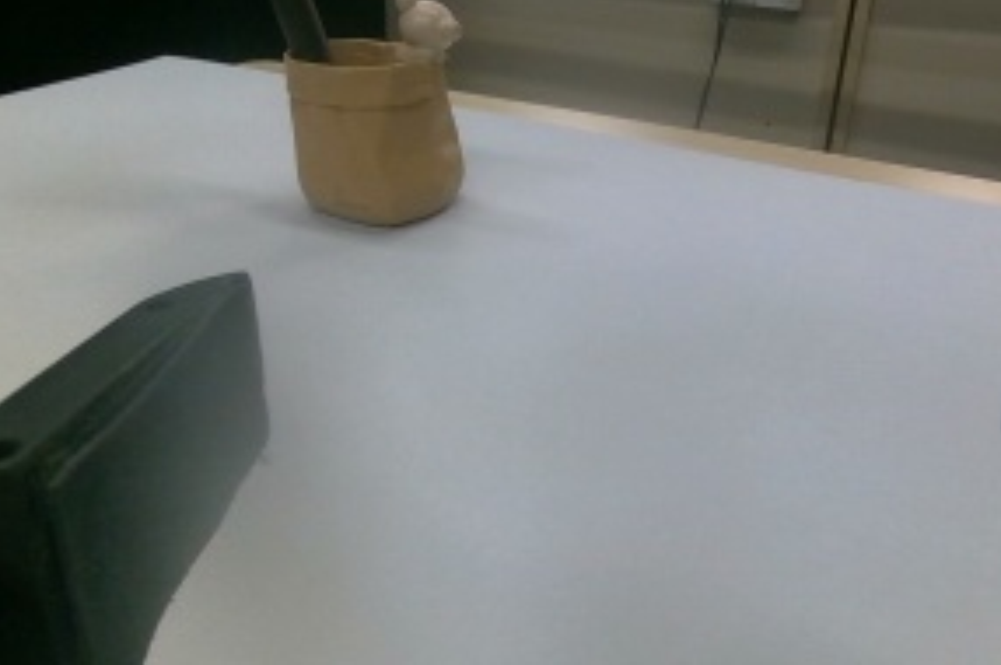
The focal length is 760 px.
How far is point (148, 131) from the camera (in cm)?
49.5
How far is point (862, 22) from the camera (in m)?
1.40
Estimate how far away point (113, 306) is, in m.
0.30
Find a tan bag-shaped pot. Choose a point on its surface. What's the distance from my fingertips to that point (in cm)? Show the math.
Where the fingertips would meet: pixel (625, 302), depth: about 11.2 cm
Tan bag-shaped pot: pixel (379, 152), depth: about 35.5 cm
Forward = object depth - fingertip depth = 35.5 - 11.2 = 24.3 cm
Right of the fingertips: about -9.5 cm
Down from the fingertips: about -5.2 cm
Total distance = sqrt(forward^2 + right^2 + down^2) = sqrt(24.3^2 + (-9.5)^2 + (-5.2)^2) = 26.6 cm
